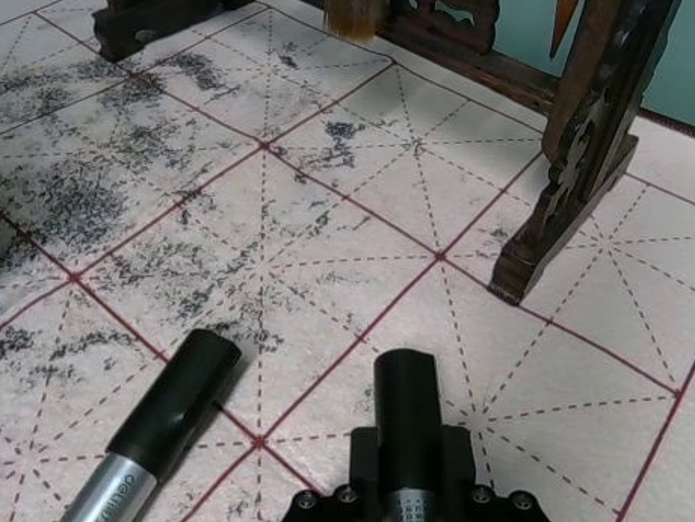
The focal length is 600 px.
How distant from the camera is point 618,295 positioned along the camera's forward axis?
22.0 centimetres

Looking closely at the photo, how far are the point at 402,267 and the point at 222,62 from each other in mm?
167

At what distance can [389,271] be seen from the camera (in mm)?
228

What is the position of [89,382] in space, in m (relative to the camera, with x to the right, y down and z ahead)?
(-0.084, 0.040, 0.200)

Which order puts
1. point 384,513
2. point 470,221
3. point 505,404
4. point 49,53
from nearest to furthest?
point 384,513 → point 505,404 → point 470,221 → point 49,53

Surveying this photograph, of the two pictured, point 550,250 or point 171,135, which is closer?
point 550,250

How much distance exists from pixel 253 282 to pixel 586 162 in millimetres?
127

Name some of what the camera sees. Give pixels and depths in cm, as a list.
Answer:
- black marker (405, 401): 16.4 cm

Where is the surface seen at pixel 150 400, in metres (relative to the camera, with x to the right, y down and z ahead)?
(-0.057, 0.041, 0.177)

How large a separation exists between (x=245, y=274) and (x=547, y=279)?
0.116 meters

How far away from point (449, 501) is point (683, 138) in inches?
8.83

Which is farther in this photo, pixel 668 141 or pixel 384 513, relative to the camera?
pixel 668 141

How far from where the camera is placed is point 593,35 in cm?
18.0

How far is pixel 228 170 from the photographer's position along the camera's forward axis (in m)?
0.264

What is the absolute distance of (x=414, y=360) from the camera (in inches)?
6.73

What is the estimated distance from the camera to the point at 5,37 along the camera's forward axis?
33.8 centimetres

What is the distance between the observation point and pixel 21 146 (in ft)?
0.901

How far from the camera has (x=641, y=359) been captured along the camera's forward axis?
0.201 metres
